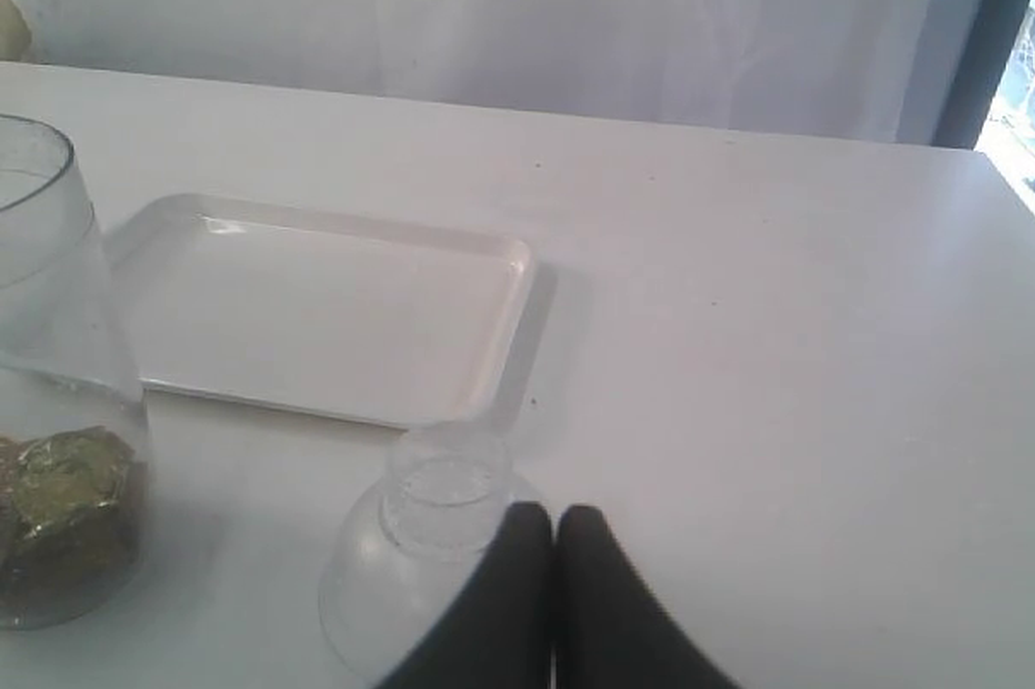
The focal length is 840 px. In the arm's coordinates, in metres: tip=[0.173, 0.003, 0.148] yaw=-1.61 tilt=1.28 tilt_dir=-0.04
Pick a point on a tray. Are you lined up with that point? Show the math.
Tray: pixel (267, 306)
Spot straight below the gripper: below the picture
Error right in the picture ≈ -0.147 m
Error up in the picture ≈ 0.312 m
Picture right, in the arm's axes = (cos(yaw), sin(yaw)) = (cos(-1.61), sin(-1.61)) = (-0.039, -0.999)
Picture up, in the arm's axes = (-sin(yaw), cos(yaw)) = (0.999, -0.039)
Move = error right · picture right + error up · picture up = -0.147 · (-0.039, -0.999) + 0.312 · (0.999, -0.039) = (0.317, 0.135) m
Goal = tip + move = (0.173, 0.003) + (0.317, 0.135) = (0.490, 0.138) m
Distance to move = √(0.317² + 0.135²) = 0.345 m
Lined up (within 0.02 m)? 0.345 ≥ 0.02, so no
